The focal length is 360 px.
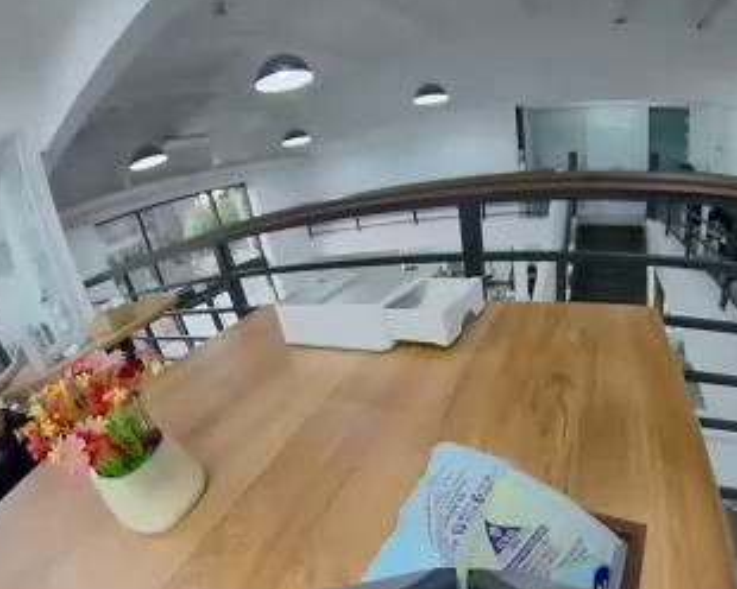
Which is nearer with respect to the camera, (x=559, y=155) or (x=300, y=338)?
(x=300, y=338)

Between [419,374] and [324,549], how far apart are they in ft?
0.887

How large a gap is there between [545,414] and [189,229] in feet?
21.260

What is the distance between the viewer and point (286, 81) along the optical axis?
9.817ft

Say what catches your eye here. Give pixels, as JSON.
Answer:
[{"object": "packet", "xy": [498, 523]}]

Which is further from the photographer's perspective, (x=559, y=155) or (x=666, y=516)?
(x=559, y=155)

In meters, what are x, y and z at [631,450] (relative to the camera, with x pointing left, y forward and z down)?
(-0.238, 0.247, 0.133)

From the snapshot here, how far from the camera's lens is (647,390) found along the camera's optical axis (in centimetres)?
31.7

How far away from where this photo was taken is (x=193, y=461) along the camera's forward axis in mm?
370

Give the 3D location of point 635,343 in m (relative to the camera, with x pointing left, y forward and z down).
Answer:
(-0.372, 0.415, 0.050)

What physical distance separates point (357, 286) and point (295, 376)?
20.7 cm

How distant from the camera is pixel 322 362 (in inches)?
22.87

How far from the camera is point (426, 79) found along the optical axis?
530.6 centimetres

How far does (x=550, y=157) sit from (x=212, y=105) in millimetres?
4894

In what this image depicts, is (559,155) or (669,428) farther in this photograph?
(559,155)

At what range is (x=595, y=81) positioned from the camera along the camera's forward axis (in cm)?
437.9

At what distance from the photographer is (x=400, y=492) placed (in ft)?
0.930

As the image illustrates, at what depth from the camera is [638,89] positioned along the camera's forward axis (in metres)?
4.122
